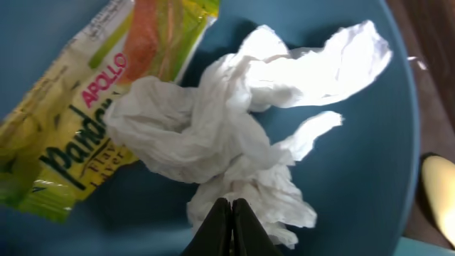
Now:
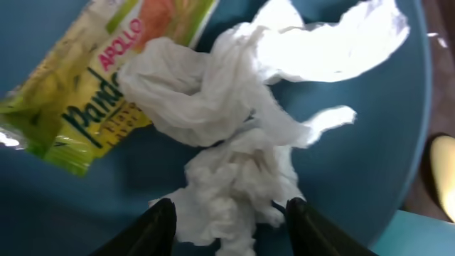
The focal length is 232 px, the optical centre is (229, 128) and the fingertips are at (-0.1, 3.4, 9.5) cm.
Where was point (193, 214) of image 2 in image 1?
out of view
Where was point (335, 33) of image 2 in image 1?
[320, 59]
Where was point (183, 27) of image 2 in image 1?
[169, 60]
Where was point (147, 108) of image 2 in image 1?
[137, 150]
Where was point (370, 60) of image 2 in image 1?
[356, 83]
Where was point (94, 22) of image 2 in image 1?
[76, 59]
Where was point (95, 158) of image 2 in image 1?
[77, 201]
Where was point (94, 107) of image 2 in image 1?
[76, 146]
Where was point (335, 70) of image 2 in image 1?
[324, 93]
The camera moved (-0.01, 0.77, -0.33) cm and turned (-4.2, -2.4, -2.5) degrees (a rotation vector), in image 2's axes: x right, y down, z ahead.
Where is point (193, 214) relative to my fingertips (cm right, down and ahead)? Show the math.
Same point in image 1: out of view, so can't triangulate
Depth: about 10.6 cm
Right of the camera = (x - centre x) * depth / focal length = (193 - 229) * 10.6 / 232 = -1.6 cm
Down from the camera = (y - centre y) * depth / focal length = (214 - 128) * 10.6 / 232 = 3.9 cm
Offset = (right, down, depth) - fingertips = (-1.6, 3.9, 10.6) - (-0.1, 3.4, 9.5) = (-1.5, 0.5, 1.1) cm
Between the fingers? maybe
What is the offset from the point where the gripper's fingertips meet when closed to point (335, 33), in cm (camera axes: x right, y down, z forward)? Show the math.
Same point in image 1: (320, 59)
Lens distortion: small, but the parallax is too slight for a reliable depth
Depth: about 9.9 cm
Right of the camera = (x - centre x) * depth / focal length = (335 - 229) * 9.9 / 232 = 4.5 cm
Down from the camera = (y - centre y) * depth / focal length = (33 - 128) * 9.9 / 232 = -4.1 cm
Offset = (right, down, depth) - fingertips = (4.5, -4.1, 9.9) - (-0.1, 3.4, 9.5) = (4.6, -7.5, 0.4) cm
Between the fingers? no
